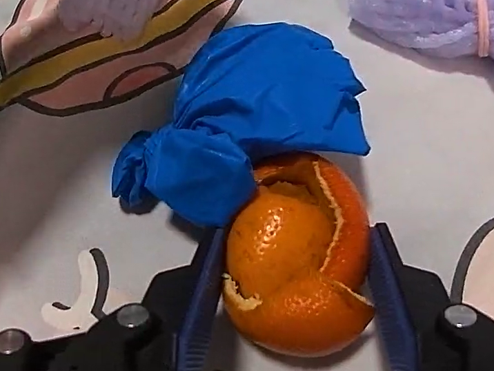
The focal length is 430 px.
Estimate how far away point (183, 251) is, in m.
0.14
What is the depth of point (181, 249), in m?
0.14
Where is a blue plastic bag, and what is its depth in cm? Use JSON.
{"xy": [265, 90], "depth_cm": 13.2}
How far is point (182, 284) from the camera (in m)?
0.09
